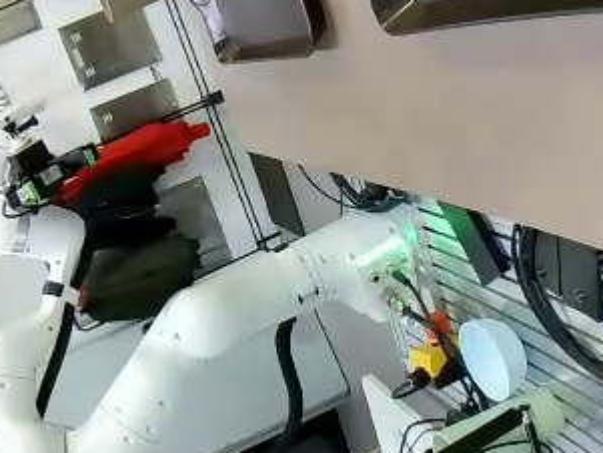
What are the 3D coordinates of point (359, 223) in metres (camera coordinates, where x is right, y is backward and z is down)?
(0.090, -1.122, -0.006)

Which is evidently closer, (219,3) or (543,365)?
(543,365)

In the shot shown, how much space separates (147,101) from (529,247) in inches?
151.67

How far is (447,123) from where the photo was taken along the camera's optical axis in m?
0.596

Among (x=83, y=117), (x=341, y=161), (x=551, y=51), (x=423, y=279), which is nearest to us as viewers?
(x=551, y=51)

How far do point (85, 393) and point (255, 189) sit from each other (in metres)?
1.739

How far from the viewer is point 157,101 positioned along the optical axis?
4.398m

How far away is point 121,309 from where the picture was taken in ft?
14.278

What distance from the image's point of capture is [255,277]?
107.1 cm

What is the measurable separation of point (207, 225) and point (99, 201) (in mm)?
768

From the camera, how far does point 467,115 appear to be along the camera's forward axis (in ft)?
1.837

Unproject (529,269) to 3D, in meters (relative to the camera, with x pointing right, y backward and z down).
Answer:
(0.264, -0.813, 0.045)

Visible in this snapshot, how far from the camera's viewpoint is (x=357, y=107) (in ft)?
2.459

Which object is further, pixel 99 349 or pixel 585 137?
pixel 99 349

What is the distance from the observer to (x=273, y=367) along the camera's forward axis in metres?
4.733

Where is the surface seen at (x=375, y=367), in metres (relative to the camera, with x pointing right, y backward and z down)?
(0.426, -4.054, 0.793)

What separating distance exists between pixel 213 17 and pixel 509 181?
2.168 feet

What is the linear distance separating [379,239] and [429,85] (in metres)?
0.527

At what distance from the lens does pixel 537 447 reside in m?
0.855

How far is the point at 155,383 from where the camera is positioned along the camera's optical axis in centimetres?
109.6

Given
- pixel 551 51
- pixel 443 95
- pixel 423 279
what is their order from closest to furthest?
pixel 551 51 < pixel 443 95 < pixel 423 279

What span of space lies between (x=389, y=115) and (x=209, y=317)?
0.477 m

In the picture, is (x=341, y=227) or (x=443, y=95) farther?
(x=341, y=227)
